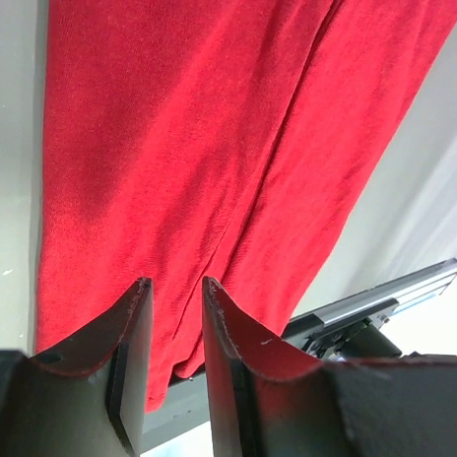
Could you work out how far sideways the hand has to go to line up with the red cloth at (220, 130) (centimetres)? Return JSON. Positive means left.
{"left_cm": -2.1}
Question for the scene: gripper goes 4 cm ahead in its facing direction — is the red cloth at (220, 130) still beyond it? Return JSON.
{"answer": true}
